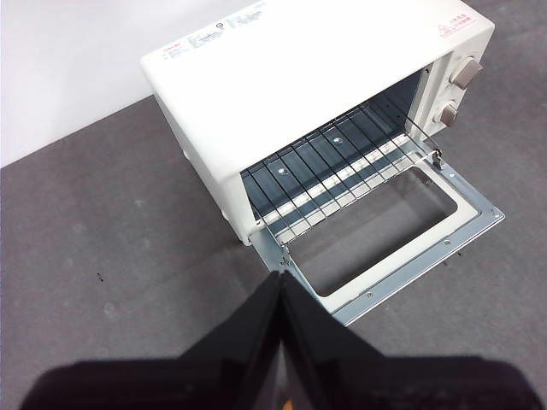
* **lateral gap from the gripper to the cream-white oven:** Right by 25 mm
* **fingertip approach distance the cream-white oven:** 313 mm
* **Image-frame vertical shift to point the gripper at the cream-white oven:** Up
